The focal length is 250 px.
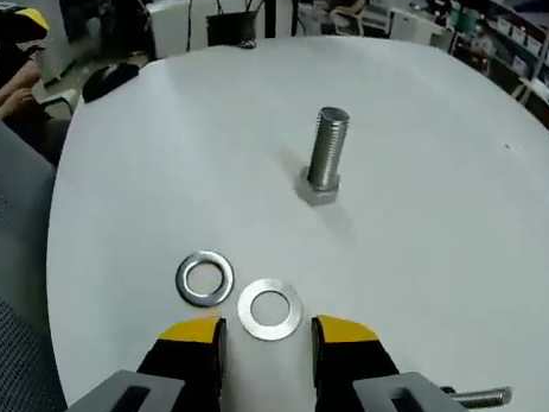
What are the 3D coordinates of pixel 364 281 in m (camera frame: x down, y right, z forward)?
(0.047, 0.056, 0.145)

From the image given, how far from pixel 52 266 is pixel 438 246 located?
0.299 m

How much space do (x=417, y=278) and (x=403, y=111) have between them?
23.7cm

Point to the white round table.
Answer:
[432,198]

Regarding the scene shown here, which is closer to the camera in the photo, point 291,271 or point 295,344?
point 295,344

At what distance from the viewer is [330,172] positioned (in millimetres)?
166

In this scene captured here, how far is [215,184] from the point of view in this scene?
0.627 feet

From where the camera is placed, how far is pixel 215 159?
0.209 metres

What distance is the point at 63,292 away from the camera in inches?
4.89

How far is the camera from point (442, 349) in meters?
0.113

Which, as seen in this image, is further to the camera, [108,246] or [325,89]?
[325,89]

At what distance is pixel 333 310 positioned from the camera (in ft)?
0.438

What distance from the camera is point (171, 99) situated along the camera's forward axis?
0.284 meters

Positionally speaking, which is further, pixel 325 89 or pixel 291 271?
pixel 325 89

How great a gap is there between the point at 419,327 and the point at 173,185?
0.669 feet

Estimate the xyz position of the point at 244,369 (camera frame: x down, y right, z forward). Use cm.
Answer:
(8.6, -1.4, 11.1)

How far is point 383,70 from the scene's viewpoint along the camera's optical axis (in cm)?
38.8

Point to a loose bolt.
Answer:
[476,397]

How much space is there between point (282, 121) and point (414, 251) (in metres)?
0.175

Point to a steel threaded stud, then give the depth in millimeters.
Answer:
(327, 152), 153 millimeters
